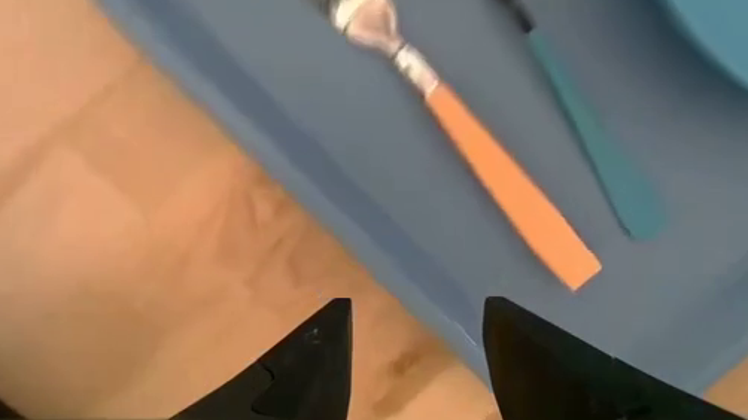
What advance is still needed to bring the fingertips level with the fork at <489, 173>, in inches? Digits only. 4.3
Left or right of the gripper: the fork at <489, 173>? right
